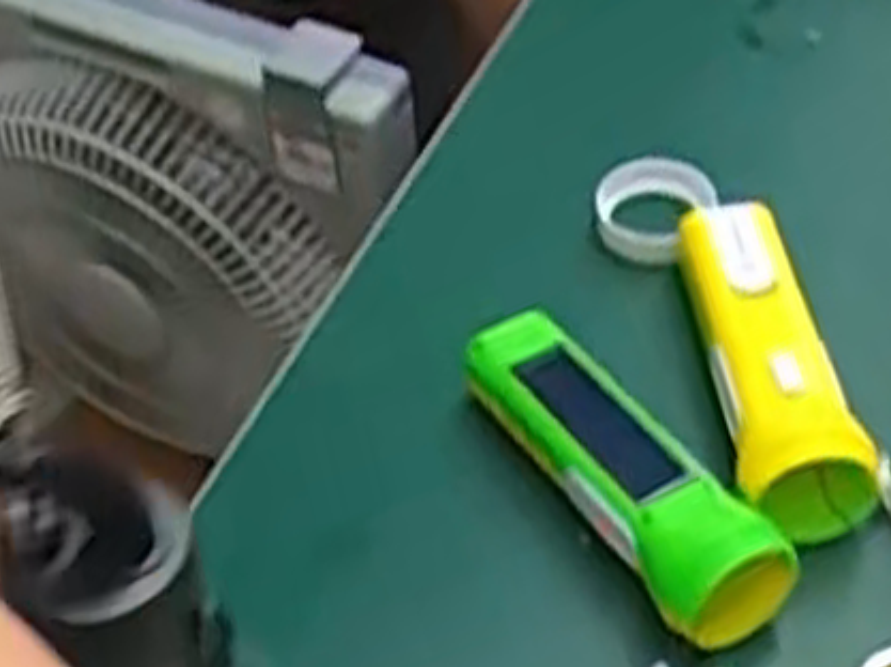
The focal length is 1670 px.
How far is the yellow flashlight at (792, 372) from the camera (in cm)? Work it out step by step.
Opposite edges: (691, 209), (839, 537)
Real size ≈ 15.0 cm
Apparent size = sqrt((839 - 691)^2 + (537 - 209)^2) = 360 px
Distance = focal length * real size / apparent size = 1670 * 15.0 / 360 = 69.6 cm
